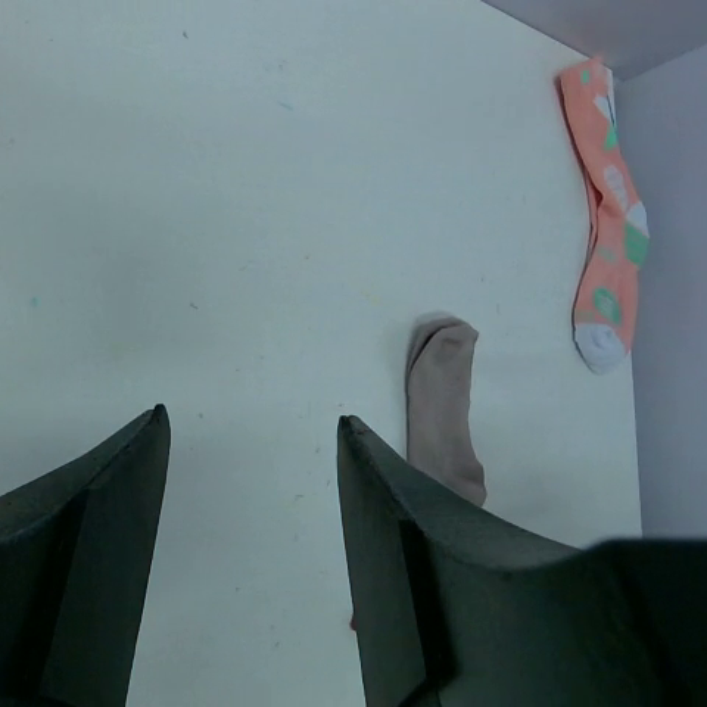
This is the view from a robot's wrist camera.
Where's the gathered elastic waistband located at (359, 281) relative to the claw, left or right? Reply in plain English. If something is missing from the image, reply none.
none
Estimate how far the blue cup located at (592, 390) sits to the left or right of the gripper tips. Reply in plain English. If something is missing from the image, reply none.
none
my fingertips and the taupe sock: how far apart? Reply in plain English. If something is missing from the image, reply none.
40.0 cm from the fingertips.
